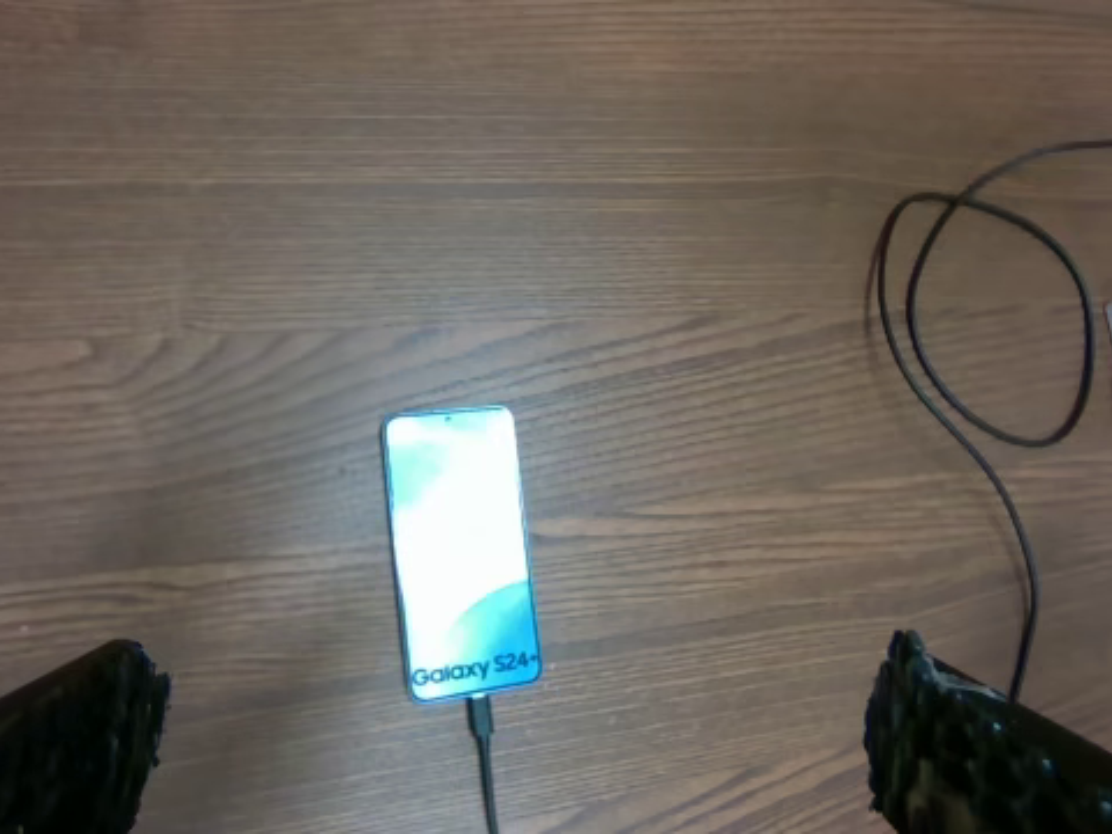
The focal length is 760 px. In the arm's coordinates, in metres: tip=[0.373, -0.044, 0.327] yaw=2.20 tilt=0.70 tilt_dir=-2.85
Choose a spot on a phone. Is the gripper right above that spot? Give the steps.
Phone: at (459, 529)
Where the gripper would land: (355, 592)
Error right in the image ≈ 0.055 m
Error up in the image ≈ 0.035 m
Image right, in the arm's axes = (cos(yaw), sin(yaw)) = (cos(2.20), sin(2.20)) = (-0.589, 0.808)
Image up, in the arm's axes = (-sin(yaw), cos(yaw)) = (-0.808, -0.589)
Move = error right * image right + error up * image up = 0.055 * (-0.589, 0.808) + 0.035 * (-0.808, -0.589) = (-0.061, 0.024) m
Goal = tip + move = (0.373, -0.044) + (-0.061, 0.024) = (0.312, -0.020) m
Length of the move = sqrt((-0.061)^2 + 0.024^2) = 0.066 m
Lined up (within 0.02 m)? 0.066 >= 0.02, so no
